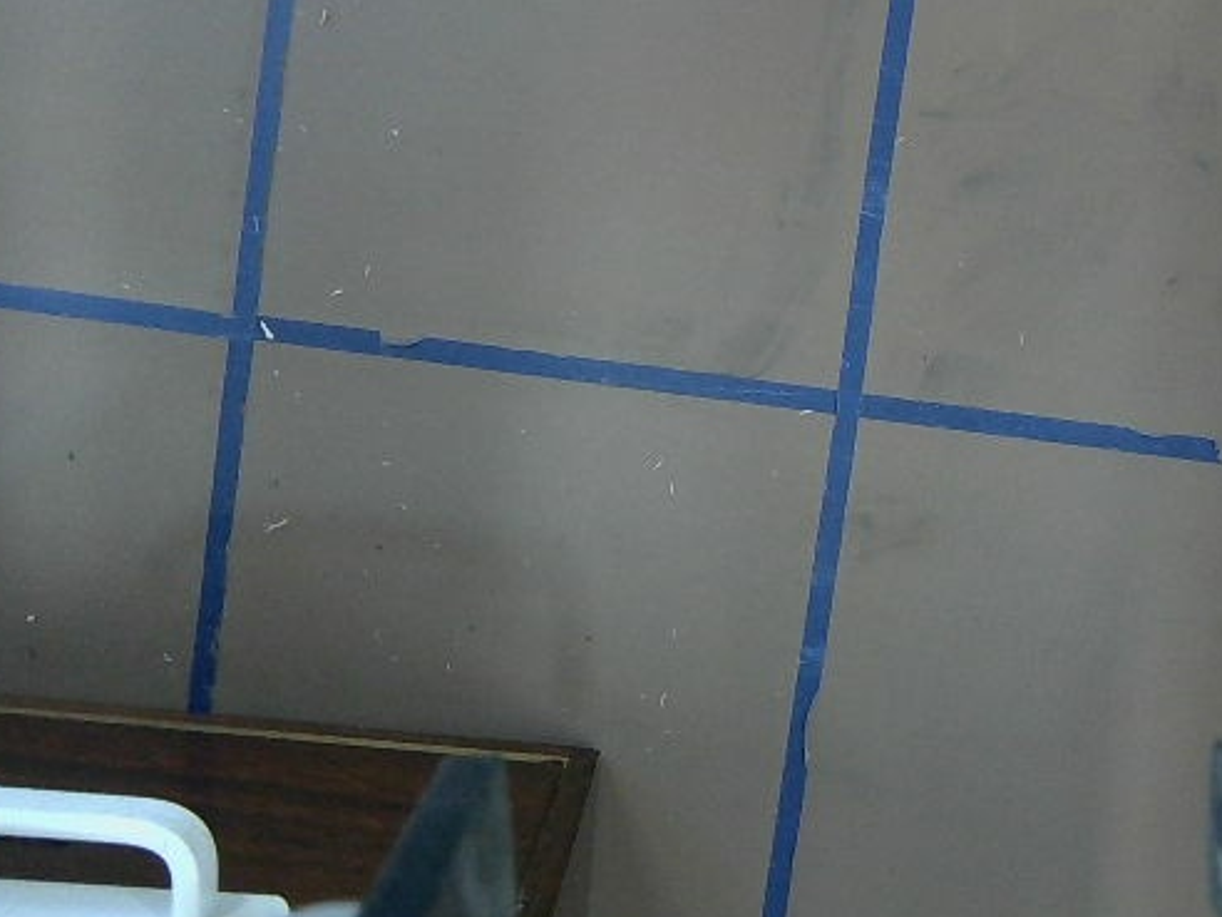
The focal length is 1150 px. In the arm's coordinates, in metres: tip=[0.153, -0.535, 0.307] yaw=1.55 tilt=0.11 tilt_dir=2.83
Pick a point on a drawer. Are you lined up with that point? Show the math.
Drawer: at (341, 801)
Spot straight below the gripper: (777, 501)
Offset right in the image ~ -0.158 m
Offset up in the image ~ -0.096 m
Image right, in the arm's axes = (cos(yaw), sin(yaw)) = (cos(1.55), sin(1.55)) = (0.021, 1.000)
Image up, in the arm's axes = (-sin(yaw), cos(yaw)) = (-1.000, 0.021)
Move = offset right * image right + offset up * image up = -0.158 * (0.021, 1.000) + (-0.096) * (-1.000, 0.021) = (0.093, -0.160) m
Target = tip + move = (0.153, -0.535) + (0.093, -0.160) = (0.246, -0.695) m
Distance to move = sqrt(0.093**2 + (-0.160)**2) = 0.185 m
Lined up (within 0.02 m)? 0.185 >= 0.02, so no
